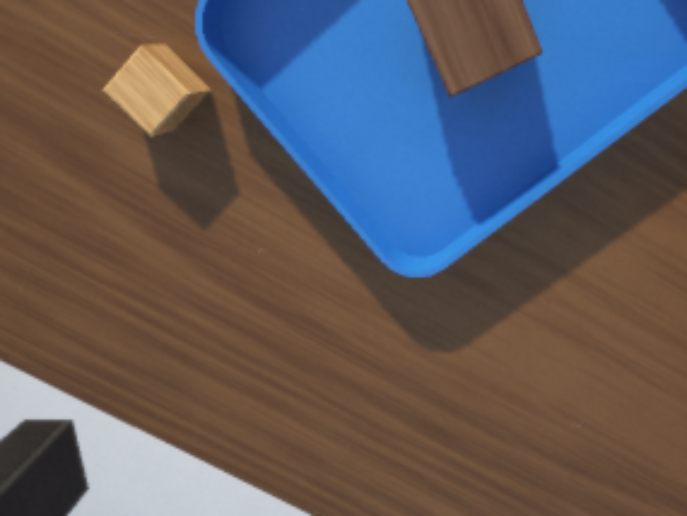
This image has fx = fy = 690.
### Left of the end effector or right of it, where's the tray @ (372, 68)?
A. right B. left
B.

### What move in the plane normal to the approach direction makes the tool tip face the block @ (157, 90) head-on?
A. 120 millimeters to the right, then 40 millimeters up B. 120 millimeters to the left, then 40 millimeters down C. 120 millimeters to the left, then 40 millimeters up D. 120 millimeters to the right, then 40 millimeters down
C.

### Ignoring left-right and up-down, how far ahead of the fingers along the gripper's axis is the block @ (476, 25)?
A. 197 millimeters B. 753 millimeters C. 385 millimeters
A.

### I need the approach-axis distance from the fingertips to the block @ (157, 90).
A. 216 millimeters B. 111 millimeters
A.

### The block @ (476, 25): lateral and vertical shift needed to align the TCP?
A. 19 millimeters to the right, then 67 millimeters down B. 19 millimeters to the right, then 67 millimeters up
B.

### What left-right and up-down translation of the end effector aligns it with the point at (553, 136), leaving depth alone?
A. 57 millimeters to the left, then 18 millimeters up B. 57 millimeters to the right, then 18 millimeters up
B.

